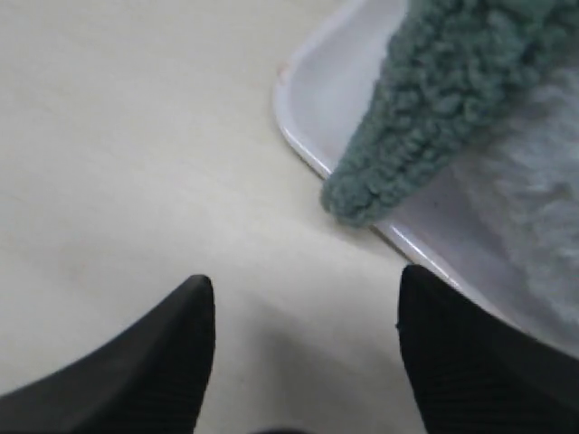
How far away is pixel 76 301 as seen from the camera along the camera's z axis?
7.04 inches

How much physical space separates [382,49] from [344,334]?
0.119 metres

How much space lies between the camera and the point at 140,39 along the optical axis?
207 millimetres

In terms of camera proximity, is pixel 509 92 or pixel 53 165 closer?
pixel 509 92

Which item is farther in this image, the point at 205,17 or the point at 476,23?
the point at 205,17

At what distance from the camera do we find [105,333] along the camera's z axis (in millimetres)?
174

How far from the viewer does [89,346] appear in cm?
17.4

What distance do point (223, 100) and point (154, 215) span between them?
2.26 inches

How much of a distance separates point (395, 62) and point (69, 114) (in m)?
0.160

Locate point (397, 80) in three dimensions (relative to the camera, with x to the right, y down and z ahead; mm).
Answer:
(24, -26, 98)

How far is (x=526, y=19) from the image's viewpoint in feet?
0.238

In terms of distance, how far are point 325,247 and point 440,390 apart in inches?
3.35

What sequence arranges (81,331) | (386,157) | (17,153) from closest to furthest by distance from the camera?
1. (386,157)
2. (81,331)
3. (17,153)

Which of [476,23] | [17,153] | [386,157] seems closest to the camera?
[476,23]

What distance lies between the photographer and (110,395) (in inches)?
2.46

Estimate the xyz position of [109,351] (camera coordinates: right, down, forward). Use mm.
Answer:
(-31, 27, 79)

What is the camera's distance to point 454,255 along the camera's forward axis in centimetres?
16.7

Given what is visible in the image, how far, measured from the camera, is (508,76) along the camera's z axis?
0.081m

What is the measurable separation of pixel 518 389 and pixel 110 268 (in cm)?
15.8

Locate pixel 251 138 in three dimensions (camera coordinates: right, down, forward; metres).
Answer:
(-0.015, -0.026, 0.188)

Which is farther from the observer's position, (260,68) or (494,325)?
(260,68)

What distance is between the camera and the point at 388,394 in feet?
0.519

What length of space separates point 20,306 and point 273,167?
11.6 cm
